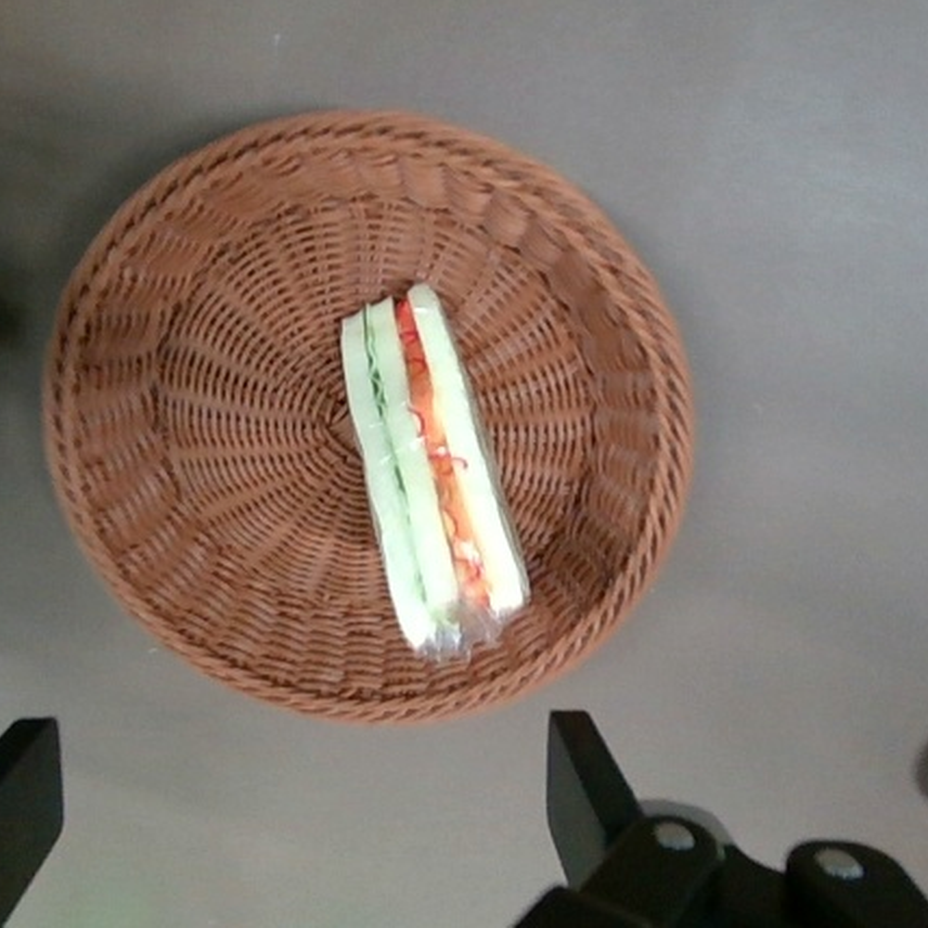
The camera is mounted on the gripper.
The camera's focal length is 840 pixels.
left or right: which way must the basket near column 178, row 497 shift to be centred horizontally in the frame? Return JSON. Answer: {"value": "right"}
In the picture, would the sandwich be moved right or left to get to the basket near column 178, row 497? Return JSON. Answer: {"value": "left"}
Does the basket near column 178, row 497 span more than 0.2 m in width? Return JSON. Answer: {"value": true}
